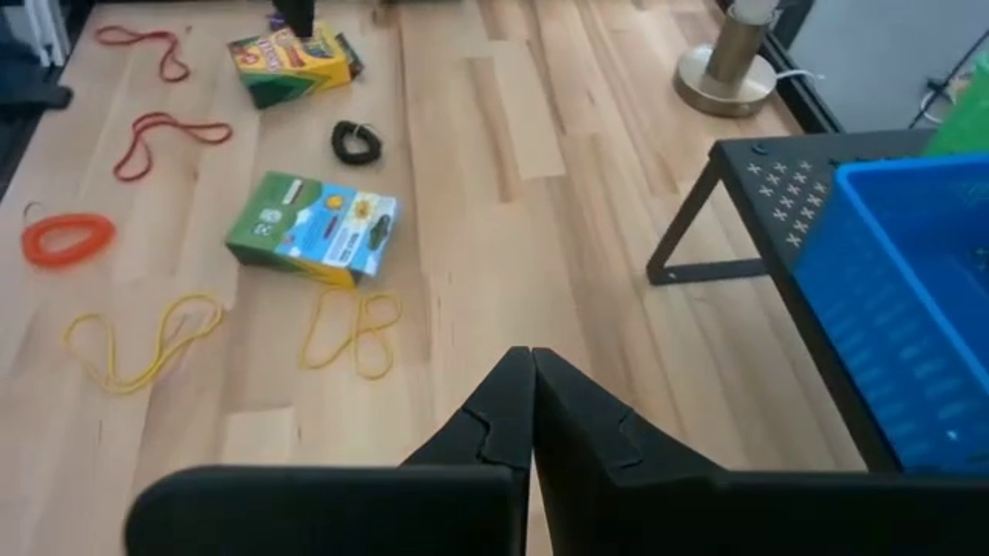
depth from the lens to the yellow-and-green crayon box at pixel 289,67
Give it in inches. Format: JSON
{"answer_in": 18}
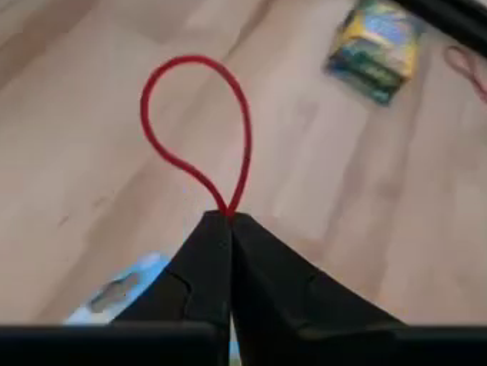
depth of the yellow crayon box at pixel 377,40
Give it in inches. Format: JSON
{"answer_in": 17}
